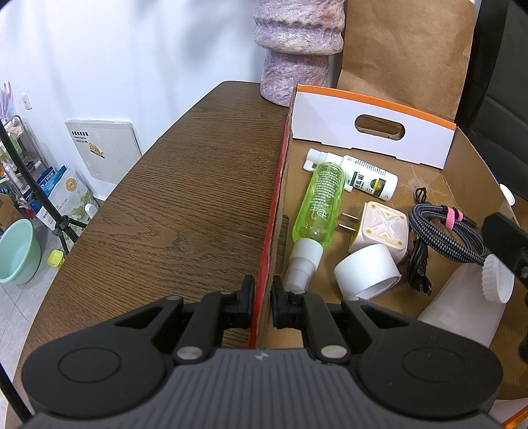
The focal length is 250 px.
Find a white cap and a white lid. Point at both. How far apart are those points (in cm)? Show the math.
White cap: at (307, 252), depth ~ 17.6 cm
White lid: at (367, 271), depth ~ 15.3 cm
Gap across the image ~ 4.0 cm
Depth gap = 17.6 - 15.3 = 2.3 cm
Total distance = sqrt(gap across the image**2 + depth gap**2) = sqrt(4.0**2 + 2.3**2) = 4.6 cm
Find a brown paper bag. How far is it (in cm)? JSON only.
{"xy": [406, 52], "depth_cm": 25.8}
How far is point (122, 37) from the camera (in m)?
0.41
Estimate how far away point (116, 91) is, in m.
0.56
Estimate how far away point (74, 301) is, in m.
0.17
